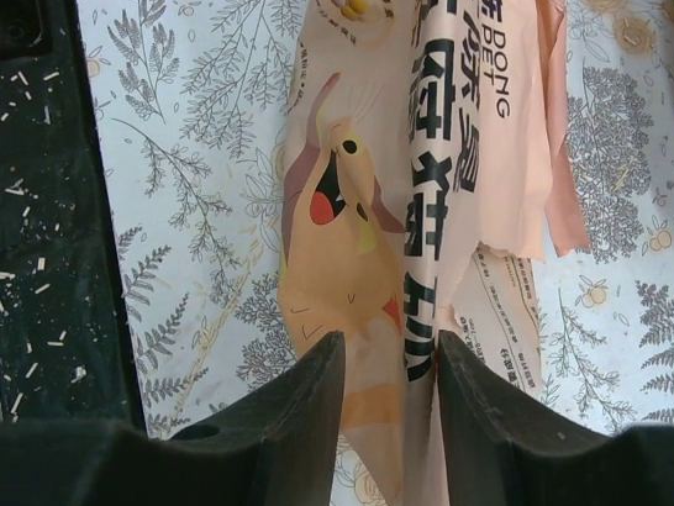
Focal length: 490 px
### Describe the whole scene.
A gripper is reaching over a crumpled, printed plastic bag with a cartoon animal face and bold dark lettering. The bag rests on a light surface with a botanical pattern. Along the left side is a black area dotted with small pale bits.

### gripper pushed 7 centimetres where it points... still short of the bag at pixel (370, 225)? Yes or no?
No

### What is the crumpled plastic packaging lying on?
It is lying on a pale surface printed with leaves and flowers.

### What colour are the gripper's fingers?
The gripper's fingers are black.

